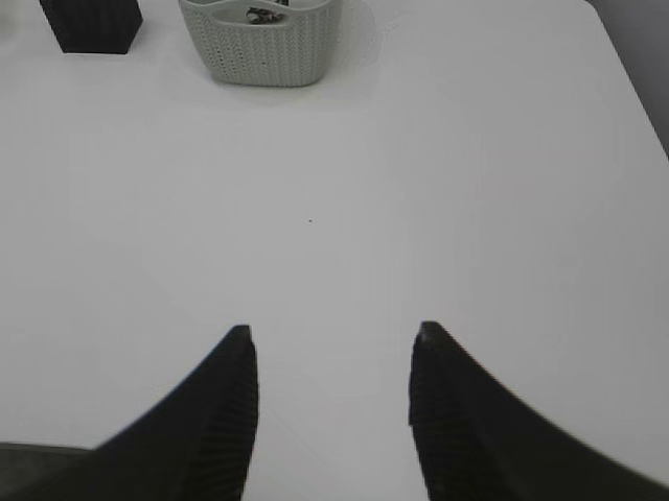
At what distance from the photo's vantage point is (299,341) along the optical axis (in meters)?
0.360

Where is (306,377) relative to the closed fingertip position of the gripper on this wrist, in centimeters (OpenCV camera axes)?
(-1.9, 7.3, 22.3)

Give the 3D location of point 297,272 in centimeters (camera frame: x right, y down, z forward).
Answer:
(-3.0, 3.3, 39.5)

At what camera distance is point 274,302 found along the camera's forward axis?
0.379 meters

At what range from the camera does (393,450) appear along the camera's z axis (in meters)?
0.317

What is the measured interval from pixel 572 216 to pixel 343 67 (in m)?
0.279

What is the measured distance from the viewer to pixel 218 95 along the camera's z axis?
52.2 centimetres

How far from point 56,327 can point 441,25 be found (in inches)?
19.85

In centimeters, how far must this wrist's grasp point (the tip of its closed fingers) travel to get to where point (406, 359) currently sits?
24.5

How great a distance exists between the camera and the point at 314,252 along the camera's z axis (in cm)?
40.6

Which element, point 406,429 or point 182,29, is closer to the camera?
point 406,429

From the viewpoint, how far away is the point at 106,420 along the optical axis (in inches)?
12.86

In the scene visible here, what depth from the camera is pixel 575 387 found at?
13.43 inches

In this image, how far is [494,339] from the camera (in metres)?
0.362

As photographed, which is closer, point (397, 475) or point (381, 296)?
point (397, 475)

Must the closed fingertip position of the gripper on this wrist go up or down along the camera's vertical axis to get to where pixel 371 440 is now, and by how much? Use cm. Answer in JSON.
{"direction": "down", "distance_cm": 10.6}

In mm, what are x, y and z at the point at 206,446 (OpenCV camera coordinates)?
(-19, 32, 76)

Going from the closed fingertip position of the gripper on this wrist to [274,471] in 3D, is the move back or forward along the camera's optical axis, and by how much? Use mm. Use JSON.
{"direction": "forward", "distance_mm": 188}

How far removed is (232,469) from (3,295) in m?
0.364

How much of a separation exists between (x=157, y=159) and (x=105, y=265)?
116 mm

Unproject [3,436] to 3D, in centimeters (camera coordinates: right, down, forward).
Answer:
(-20.6, 12.8, 31.9)

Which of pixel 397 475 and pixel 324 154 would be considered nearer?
pixel 397 475

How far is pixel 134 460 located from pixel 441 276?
34.2 cm

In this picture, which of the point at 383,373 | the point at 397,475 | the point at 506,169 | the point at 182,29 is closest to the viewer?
the point at 397,475

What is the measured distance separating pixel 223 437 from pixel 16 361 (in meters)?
0.333

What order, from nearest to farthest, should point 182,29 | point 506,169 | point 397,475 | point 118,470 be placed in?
point 118,470, point 397,475, point 506,169, point 182,29

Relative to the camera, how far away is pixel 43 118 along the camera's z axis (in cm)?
49.7
